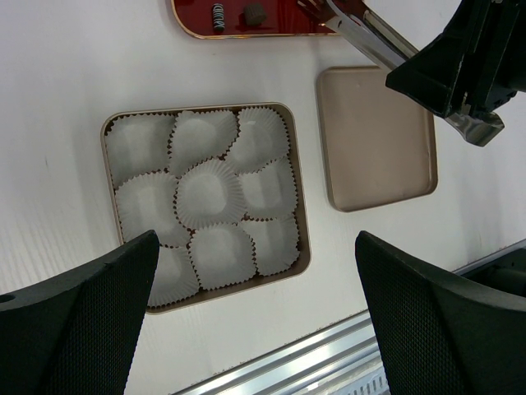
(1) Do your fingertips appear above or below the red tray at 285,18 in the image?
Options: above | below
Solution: below
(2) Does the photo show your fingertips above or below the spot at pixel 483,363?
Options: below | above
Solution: above
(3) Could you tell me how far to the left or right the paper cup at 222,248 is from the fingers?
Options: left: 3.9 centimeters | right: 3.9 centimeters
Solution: left: 3.9 centimeters
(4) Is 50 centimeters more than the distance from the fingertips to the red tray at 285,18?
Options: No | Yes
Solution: Yes
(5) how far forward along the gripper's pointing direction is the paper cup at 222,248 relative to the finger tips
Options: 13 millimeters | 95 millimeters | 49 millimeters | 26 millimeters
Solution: 95 millimeters
